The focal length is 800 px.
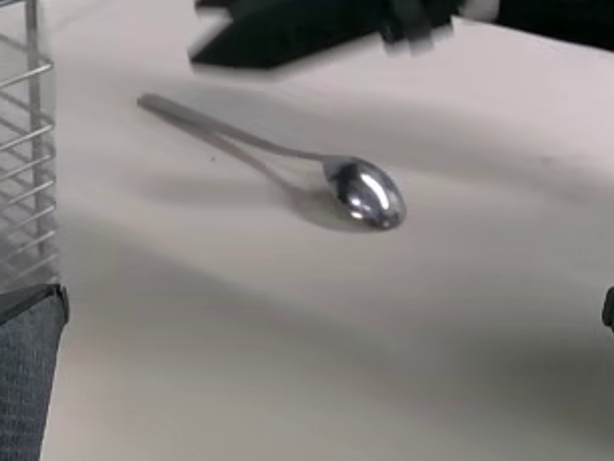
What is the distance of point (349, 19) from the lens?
0.929 ft

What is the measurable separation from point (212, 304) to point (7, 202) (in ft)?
0.320

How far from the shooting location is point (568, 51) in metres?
0.668

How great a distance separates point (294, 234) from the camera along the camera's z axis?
37.3 cm

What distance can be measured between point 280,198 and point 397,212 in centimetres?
5.8

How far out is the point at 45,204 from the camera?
26.2 centimetres

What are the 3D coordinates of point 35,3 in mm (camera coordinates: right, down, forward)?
(-78, -65, 226)

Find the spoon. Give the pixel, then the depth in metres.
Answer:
(371,194), 0.386 metres

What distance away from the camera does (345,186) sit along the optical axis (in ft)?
1.271

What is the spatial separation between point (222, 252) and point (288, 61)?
97mm

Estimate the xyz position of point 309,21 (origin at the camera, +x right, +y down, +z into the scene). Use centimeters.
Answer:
(0.1, -7.4, 28.3)

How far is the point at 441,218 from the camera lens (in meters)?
0.406

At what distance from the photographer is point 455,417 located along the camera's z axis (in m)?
0.287

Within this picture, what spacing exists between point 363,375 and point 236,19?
0.140 metres

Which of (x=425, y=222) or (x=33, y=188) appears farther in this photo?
(x=425, y=222)

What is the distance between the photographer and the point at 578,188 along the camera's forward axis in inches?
18.10
